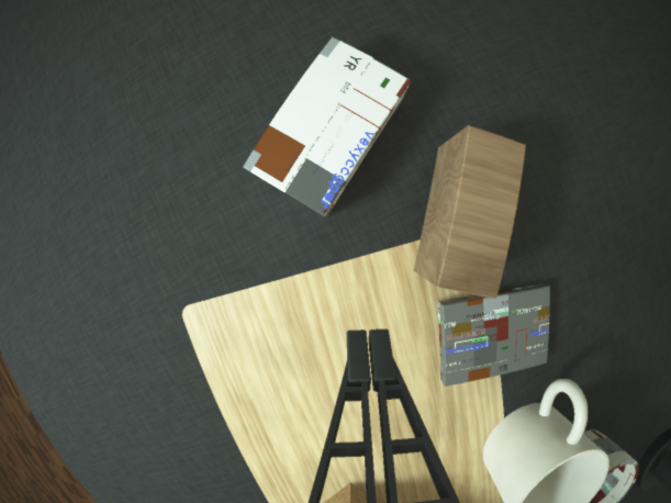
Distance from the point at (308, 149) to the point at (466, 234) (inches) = 3.9 inches
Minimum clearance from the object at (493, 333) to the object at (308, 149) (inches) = 3.8 inches
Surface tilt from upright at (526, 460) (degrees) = 1°
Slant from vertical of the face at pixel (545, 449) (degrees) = 1°
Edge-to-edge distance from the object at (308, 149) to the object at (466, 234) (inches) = 1.5 inches
